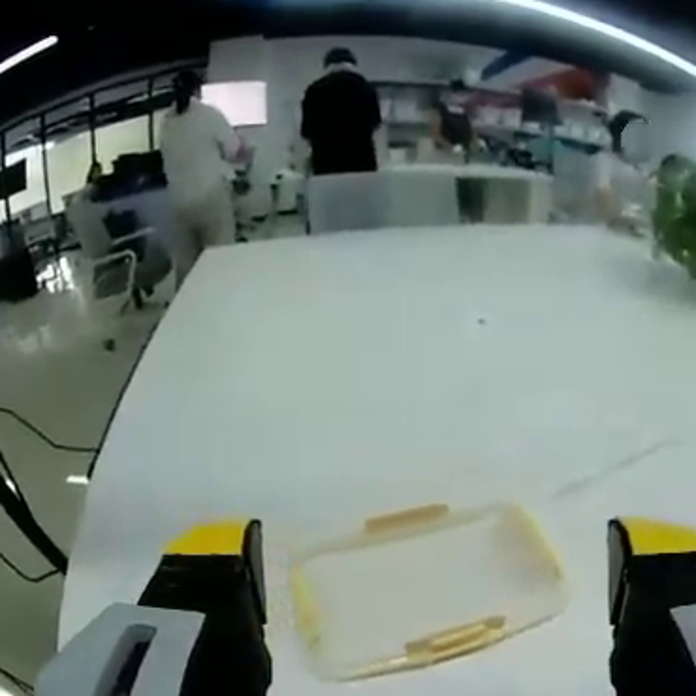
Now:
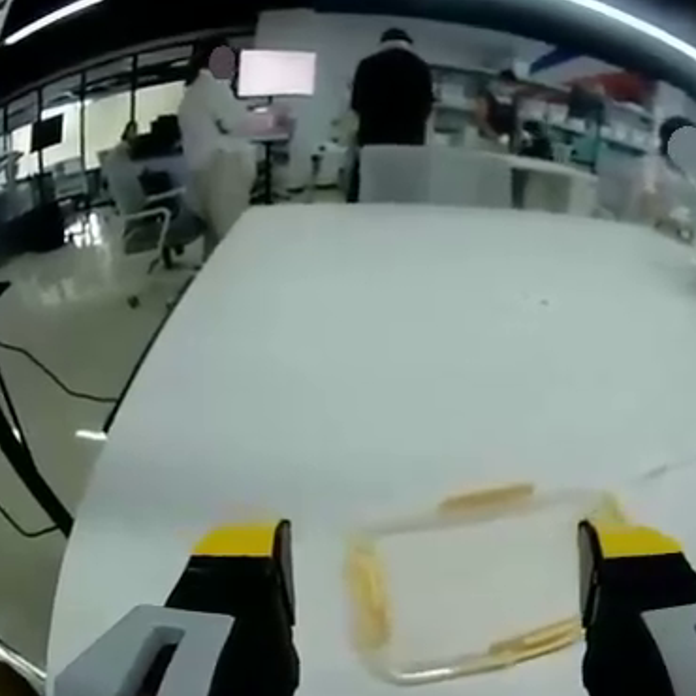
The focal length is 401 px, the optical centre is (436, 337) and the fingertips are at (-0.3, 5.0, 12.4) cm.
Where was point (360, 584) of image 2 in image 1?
[296, 596]
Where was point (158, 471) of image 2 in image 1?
[138, 506]
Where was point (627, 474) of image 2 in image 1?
[564, 480]
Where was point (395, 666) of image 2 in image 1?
[330, 668]
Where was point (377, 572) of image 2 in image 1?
[307, 587]
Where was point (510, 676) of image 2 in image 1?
[430, 674]
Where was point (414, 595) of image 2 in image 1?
[344, 606]
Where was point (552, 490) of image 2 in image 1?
[480, 504]
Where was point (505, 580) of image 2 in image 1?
[425, 589]
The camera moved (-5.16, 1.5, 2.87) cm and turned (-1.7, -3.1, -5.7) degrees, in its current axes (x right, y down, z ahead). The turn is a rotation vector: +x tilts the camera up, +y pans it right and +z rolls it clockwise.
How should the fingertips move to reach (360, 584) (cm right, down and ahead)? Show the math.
In image 1: (296, 596)
Lens distortion: too large to triangulate
Depth ~ 19.8 cm
Right of the camera ~ -4.4 cm
Down from the camera ~ 14.3 cm
Offset = (right, down, depth) - fingertips = (-4.4, 14.3, 19.8) - (-0.3, 5.0, 12.4) = (-4.1, 9.3, 7.4) cm
Between the fingers? no
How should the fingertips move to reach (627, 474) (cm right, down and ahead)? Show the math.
In image 1: (564, 480)
Lens distortion: too large to triangulate
Depth ~ 28.6 cm
Right of the camera ~ 15.5 cm
Down from the camera ~ 11.2 cm
Offset = (right, down, depth) - fingertips = (15.5, 11.2, 28.6) - (-0.3, 5.0, 12.4) = (15.8, 6.2, 16.2) cm
Between the fingers? no
